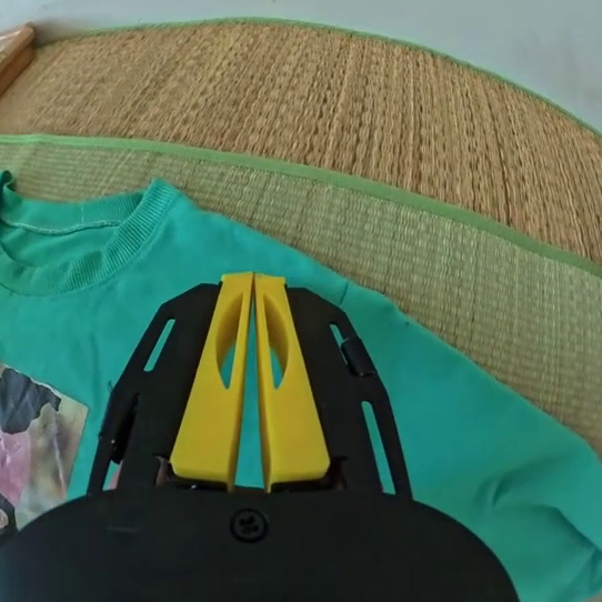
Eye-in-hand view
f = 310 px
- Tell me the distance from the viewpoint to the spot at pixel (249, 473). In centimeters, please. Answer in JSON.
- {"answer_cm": 19.0}
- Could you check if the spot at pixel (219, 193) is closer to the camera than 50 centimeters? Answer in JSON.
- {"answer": true}
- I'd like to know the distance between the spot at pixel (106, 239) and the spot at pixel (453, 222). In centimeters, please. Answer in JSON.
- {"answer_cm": 31.4}
